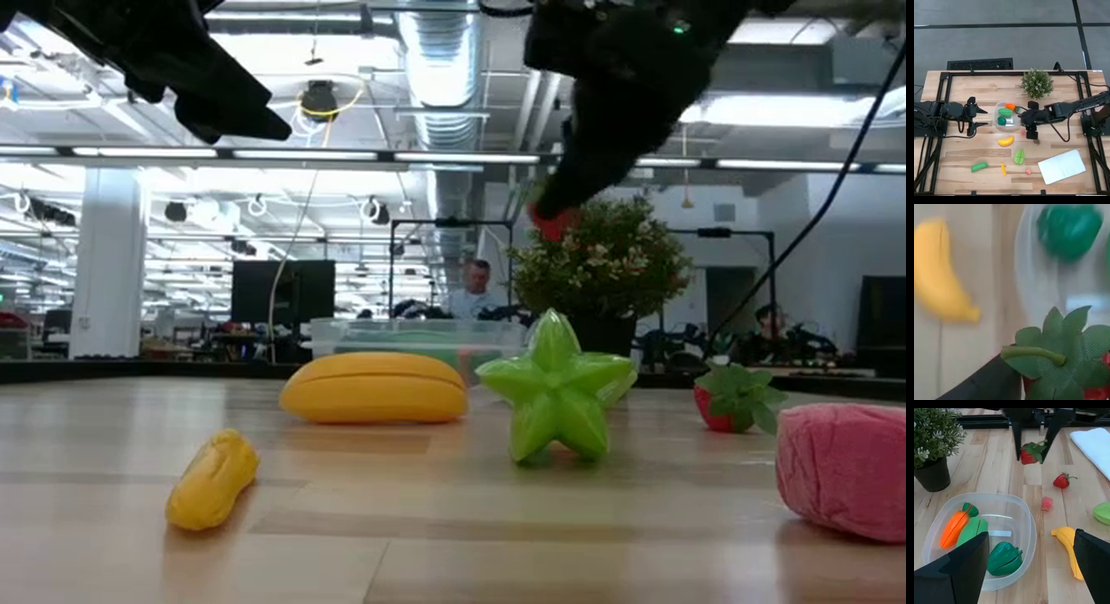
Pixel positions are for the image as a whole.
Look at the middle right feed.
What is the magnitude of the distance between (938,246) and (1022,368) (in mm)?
170

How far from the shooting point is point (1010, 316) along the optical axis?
24.1 centimetres

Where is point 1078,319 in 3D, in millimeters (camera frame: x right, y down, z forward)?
(23, 6, 92)

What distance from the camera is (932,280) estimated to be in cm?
21.8

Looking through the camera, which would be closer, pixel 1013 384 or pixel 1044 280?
pixel 1013 384

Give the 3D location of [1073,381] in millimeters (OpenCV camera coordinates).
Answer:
(19, 25, 83)

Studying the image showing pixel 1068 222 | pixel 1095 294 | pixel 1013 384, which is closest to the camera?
pixel 1013 384

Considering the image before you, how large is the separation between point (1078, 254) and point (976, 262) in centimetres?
9.2

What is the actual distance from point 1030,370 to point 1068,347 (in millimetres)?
14

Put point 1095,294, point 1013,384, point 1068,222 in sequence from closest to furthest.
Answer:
point 1013,384 → point 1068,222 → point 1095,294

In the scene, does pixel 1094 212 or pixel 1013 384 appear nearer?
pixel 1013 384

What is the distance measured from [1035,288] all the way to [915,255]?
0.103 m

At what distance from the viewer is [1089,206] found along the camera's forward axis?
22.4 cm

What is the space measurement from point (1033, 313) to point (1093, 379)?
16.0 cm

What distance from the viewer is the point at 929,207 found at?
273 millimetres

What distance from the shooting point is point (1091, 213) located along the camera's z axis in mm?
221

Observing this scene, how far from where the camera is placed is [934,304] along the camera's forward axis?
220 mm

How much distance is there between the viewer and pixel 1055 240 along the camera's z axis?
22.2 cm

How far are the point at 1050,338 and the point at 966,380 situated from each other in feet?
0.102

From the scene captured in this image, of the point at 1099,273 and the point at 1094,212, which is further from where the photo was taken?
the point at 1099,273

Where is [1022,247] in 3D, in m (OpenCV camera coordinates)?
(0.010, -0.051, 0.262)

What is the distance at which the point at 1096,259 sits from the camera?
0.256 meters

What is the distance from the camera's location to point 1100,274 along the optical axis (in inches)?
9.86
